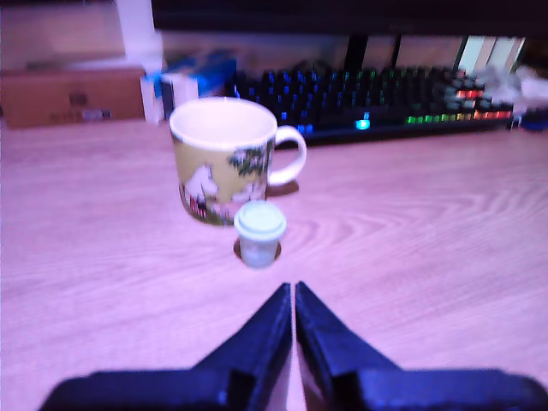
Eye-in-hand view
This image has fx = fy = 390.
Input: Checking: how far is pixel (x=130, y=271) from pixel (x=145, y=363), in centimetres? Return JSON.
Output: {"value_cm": 7.4}
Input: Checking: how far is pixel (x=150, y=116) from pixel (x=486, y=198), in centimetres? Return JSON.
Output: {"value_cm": 37.1}
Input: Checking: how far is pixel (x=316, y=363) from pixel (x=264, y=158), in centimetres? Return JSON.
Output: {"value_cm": 22.1}
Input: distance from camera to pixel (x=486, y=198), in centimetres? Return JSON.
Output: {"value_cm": 38.4}
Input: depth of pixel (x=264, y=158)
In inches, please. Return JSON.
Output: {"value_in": 11.5}
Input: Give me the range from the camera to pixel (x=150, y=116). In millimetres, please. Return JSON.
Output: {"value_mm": 447}
